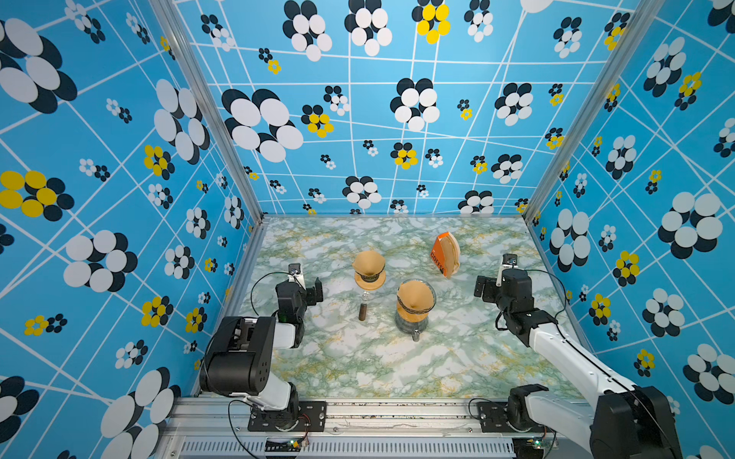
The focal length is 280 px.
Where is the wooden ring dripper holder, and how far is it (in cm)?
(375, 285), 88.0 cm
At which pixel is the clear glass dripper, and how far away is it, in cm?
(417, 296), 82.9 cm
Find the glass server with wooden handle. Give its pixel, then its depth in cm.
(363, 308), 87.8 cm
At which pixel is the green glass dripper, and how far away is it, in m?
(366, 278), 0.898 m
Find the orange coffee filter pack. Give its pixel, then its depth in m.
(446, 249), 1.023 m
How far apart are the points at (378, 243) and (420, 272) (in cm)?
21.3
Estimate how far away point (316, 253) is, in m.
1.106
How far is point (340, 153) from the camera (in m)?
1.049
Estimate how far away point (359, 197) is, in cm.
120.4
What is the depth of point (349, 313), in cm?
94.8
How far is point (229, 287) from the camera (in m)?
1.055
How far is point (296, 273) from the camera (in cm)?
80.7
